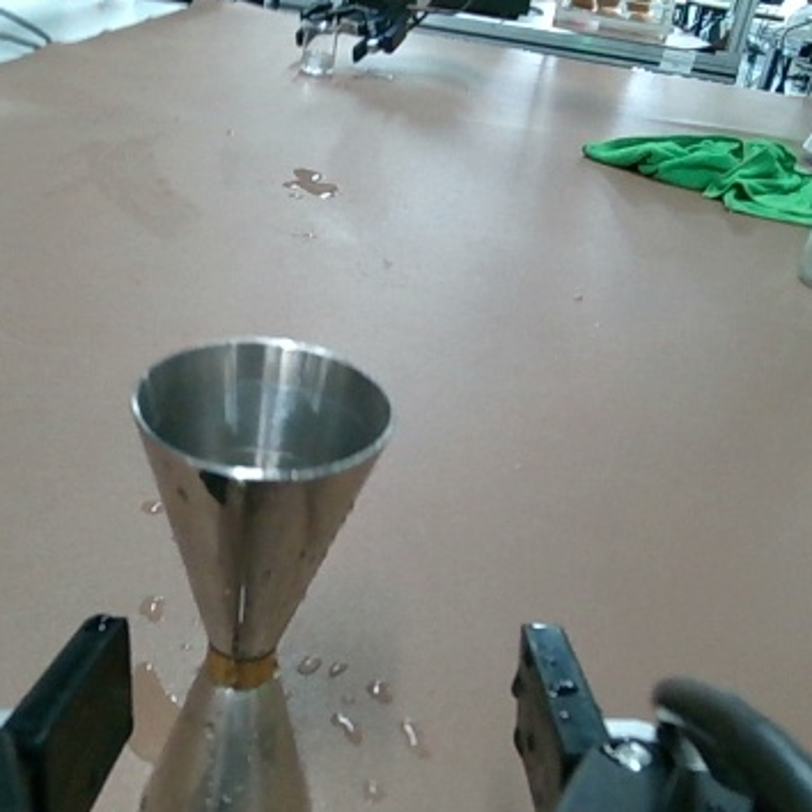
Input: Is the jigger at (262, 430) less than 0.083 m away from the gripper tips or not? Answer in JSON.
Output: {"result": true}
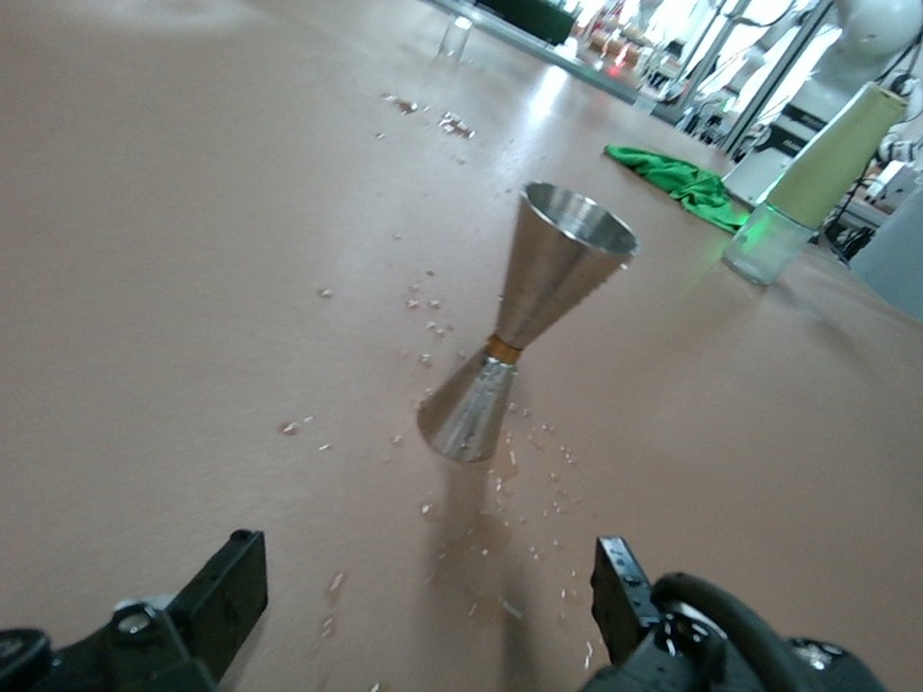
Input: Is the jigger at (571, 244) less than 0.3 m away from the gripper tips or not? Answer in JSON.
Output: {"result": true}
